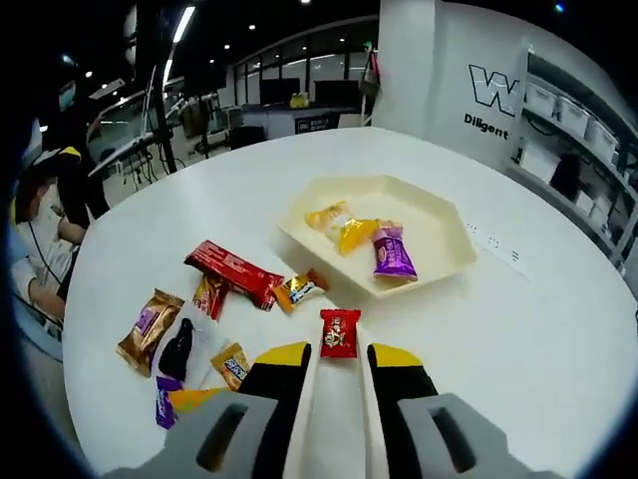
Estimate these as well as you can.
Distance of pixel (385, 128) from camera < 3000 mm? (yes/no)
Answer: Yes.
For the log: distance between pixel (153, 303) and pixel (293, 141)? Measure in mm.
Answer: 601
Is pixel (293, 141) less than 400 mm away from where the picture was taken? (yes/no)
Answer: No.
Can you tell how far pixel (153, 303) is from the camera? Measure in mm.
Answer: 136
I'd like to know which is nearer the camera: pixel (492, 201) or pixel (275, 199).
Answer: pixel (275, 199)
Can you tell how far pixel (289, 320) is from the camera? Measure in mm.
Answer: 160
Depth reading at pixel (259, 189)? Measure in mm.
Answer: 331
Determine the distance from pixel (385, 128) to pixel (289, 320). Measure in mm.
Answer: 2603
